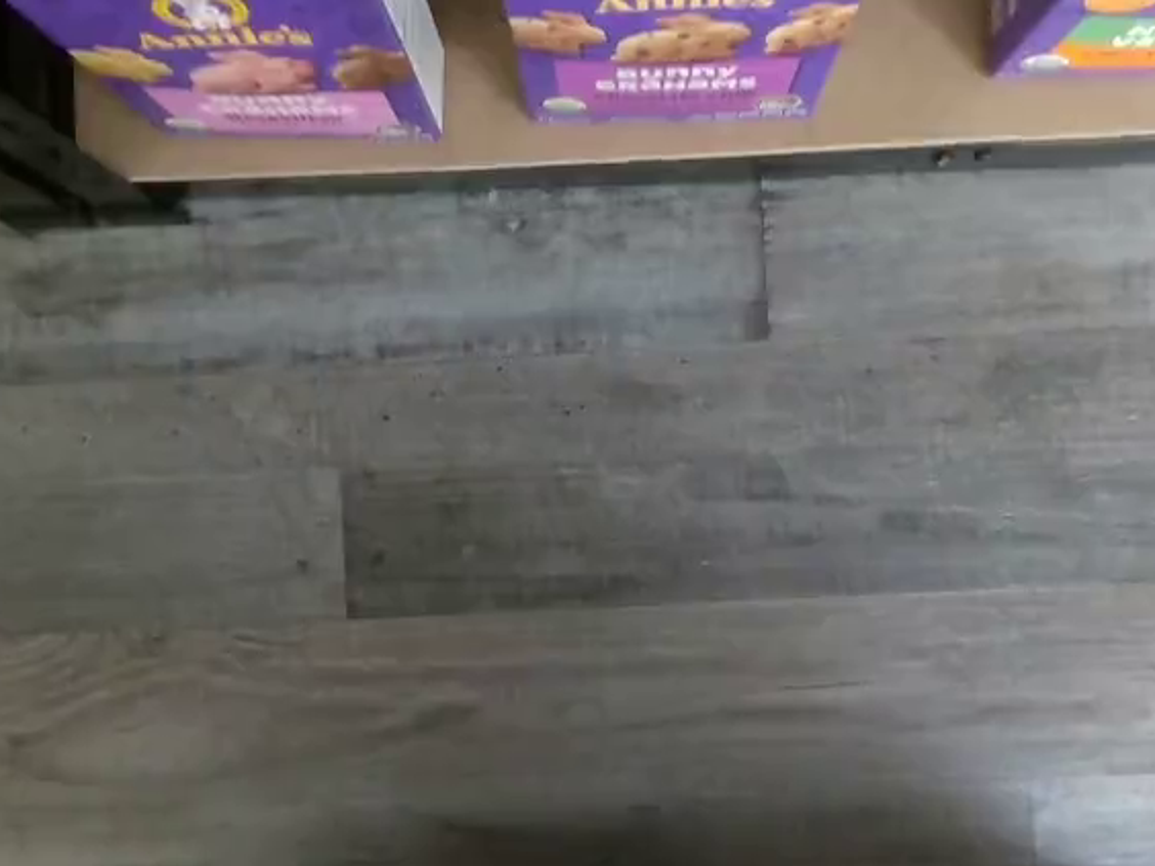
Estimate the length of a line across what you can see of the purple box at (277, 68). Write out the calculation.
Real span ≈ 15.9 cm
Edge pixels: (87, 68), (443, 68)
Span in the image = 443 - 87 = 356 px
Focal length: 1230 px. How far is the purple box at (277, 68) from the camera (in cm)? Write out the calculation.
Distance = focal length * real span / span in the image = 1230 * 15.9 / 356 = 54.9 cm
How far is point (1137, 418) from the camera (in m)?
0.664
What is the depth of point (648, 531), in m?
0.678
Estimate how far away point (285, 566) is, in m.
0.691
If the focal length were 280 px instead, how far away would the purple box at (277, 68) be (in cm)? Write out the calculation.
Distance = focal length * real span / span in the image = 280 * 15.9 / 356 = 12.5 cm
